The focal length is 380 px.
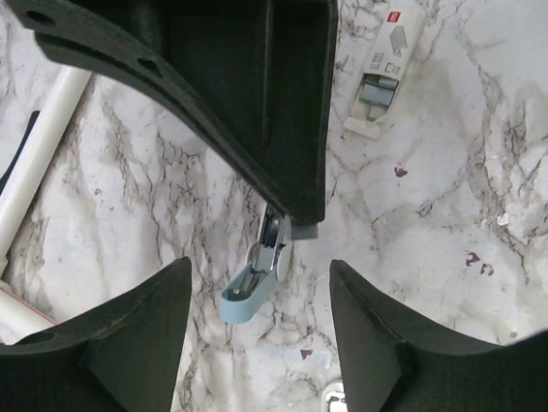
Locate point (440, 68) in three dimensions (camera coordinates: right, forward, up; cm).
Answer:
(12.7, 29.2, 10.5)

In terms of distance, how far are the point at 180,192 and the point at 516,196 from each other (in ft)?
0.862

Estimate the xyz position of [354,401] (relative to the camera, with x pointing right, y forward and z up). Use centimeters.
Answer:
(2.3, 10.4, -5.5)

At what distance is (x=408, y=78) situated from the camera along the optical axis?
298 millimetres

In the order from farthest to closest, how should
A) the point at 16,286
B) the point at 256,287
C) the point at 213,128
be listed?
the point at 16,286 > the point at 256,287 > the point at 213,128

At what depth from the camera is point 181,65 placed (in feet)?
0.428

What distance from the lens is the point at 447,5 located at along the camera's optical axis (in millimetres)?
300

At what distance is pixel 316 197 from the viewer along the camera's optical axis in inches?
5.82

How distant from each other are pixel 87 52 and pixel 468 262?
253 millimetres

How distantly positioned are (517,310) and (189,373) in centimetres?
24.6

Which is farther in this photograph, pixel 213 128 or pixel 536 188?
pixel 536 188

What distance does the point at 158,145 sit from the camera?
0.356 m

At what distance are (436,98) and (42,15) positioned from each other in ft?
0.854

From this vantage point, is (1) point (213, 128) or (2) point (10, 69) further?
(2) point (10, 69)

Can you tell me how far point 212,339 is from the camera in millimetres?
302

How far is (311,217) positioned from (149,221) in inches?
9.13

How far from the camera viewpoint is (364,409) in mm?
92

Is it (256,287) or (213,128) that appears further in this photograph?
(256,287)

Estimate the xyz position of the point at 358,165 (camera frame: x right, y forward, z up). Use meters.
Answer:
(0.066, 0.296, 0.031)

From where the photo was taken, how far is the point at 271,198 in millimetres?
148

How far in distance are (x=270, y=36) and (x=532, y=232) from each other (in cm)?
22.5

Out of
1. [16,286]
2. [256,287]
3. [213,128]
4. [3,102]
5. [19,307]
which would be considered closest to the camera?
[213,128]

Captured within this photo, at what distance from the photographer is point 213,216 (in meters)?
0.324
